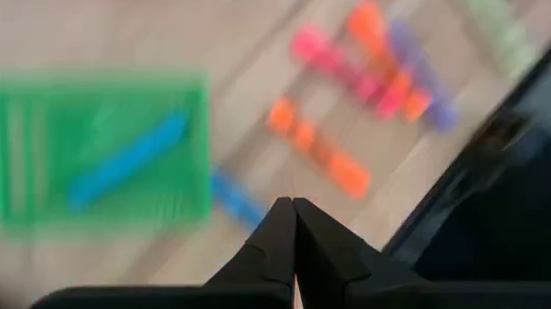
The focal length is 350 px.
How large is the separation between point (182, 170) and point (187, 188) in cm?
1.8

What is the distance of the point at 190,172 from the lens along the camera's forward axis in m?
0.315

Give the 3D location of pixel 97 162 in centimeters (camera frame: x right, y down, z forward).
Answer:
(-15.8, 0.8, 29.7)

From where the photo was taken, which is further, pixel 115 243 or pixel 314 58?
pixel 314 58

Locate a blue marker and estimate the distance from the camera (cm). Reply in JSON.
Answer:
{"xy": [128, 160], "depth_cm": 29.7}

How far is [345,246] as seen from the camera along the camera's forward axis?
73 mm

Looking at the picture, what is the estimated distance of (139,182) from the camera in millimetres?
306

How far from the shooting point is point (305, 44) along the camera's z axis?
1.094ft

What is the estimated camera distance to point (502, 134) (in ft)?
1.142

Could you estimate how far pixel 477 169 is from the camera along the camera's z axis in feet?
1.158

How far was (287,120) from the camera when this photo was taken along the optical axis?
13.04 inches

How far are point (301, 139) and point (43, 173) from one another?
0.235m

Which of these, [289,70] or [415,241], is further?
[415,241]

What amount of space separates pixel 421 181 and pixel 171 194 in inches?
9.99

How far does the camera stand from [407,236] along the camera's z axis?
367mm

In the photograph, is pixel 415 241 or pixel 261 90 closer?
pixel 261 90

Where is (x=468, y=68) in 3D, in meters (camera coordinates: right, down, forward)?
(0.204, -0.092, 0.374)

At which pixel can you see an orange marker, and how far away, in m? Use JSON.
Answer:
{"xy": [317, 147], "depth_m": 0.339}

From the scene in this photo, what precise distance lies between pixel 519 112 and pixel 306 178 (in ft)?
0.825
